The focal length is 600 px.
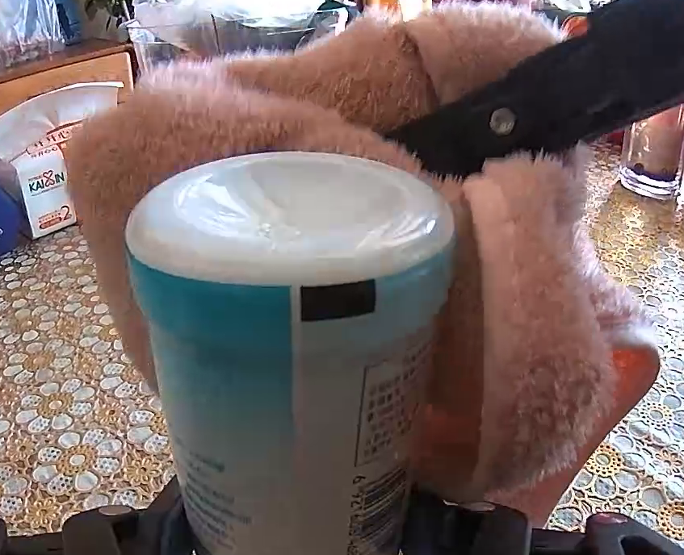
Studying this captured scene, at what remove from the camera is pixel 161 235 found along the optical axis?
73mm

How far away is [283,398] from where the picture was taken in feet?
0.245

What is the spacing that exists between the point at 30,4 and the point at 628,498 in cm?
178.7

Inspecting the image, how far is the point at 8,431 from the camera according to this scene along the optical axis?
0.867 ft

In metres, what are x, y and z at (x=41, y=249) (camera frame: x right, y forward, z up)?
(-0.236, 0.436, 0.026)

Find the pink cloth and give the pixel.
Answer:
[512, 298]

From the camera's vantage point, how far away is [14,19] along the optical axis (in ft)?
4.671

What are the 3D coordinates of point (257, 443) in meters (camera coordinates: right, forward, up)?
(-0.011, 0.079, -0.022)

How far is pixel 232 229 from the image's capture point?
75mm

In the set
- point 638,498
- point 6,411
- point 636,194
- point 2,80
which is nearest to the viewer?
point 638,498

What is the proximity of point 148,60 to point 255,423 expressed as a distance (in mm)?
547

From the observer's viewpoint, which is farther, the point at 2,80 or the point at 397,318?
the point at 2,80

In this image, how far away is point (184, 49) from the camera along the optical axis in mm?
516

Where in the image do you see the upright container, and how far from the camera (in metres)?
[291, 379], 0.073 metres

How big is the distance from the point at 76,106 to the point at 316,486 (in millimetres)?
473

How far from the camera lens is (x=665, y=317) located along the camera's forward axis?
0.343 m

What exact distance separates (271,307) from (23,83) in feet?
5.377

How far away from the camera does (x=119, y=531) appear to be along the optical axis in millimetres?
90

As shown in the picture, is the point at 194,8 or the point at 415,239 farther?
the point at 194,8
